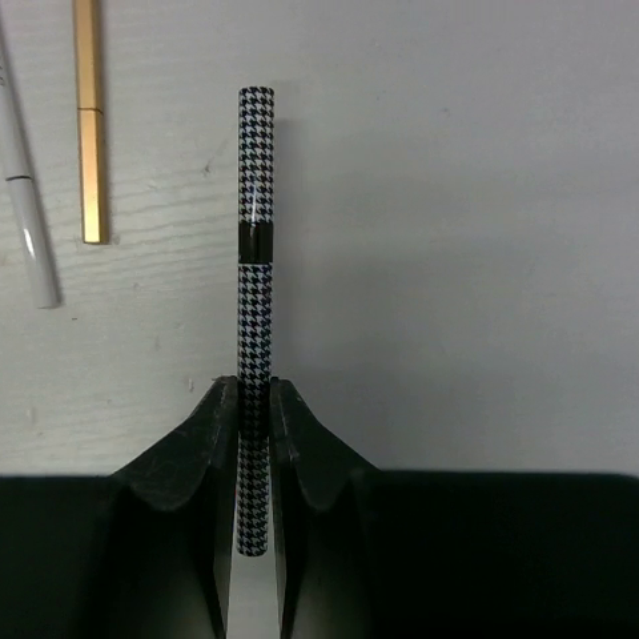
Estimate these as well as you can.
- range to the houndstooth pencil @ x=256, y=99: 13.5 centimeters
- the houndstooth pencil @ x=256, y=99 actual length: 12.7 centimeters
